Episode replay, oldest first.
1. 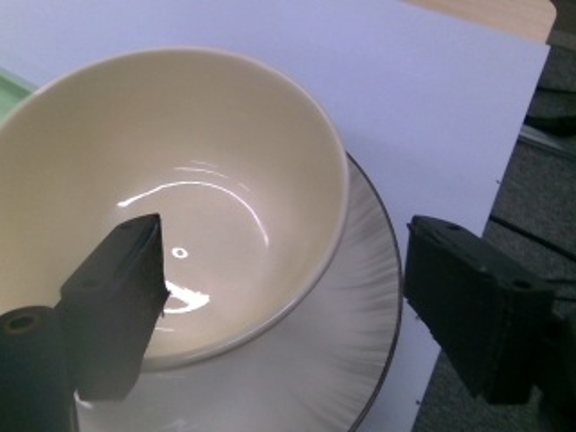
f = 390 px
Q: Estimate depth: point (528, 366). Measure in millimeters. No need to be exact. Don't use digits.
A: seventy-three millimetres
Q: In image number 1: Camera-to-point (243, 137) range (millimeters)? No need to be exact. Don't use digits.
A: one hundred sixty-nine millimetres
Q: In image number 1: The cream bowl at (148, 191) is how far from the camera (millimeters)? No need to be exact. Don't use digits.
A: one hundred seventy-eight millimetres
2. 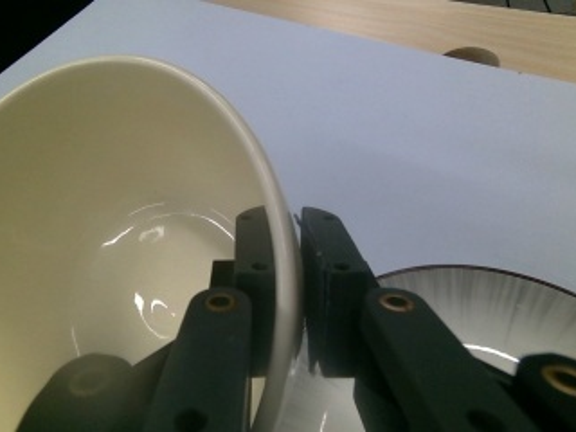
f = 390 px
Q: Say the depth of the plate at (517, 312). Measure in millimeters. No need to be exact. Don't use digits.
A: one hundred ninety-eight millimetres
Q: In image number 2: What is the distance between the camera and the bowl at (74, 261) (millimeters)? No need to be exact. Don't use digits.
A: one hundred fifty-two millimetres
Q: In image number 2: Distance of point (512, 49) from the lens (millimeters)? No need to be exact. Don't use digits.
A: three hundred forty-three millimetres
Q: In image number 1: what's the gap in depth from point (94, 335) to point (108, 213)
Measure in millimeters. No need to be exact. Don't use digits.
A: one hundred three millimetres
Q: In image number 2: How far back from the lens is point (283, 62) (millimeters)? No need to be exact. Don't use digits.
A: three hundred sixty-nine millimetres
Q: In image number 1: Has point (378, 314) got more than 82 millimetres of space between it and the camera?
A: yes
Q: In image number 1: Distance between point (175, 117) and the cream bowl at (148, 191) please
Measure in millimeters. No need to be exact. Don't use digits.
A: thirty-seven millimetres
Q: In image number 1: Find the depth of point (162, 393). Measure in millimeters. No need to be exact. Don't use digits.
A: one hundred fifty-one millimetres
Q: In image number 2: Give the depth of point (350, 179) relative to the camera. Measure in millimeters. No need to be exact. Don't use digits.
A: two hundred seventy-nine millimetres
